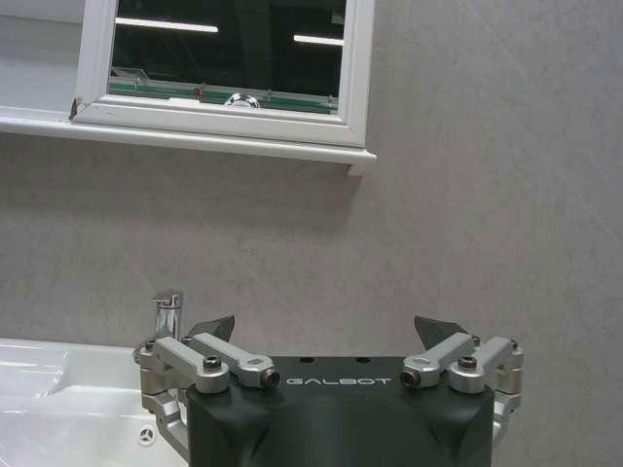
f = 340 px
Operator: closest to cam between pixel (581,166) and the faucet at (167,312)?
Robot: faucet at (167,312)
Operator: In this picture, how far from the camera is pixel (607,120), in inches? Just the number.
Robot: 26.6
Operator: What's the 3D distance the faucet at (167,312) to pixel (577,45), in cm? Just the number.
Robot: 95.0
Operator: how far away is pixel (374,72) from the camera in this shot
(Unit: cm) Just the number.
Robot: 66.7
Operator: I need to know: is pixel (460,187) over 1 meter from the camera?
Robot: Nope
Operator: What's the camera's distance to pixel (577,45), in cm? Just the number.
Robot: 67.7
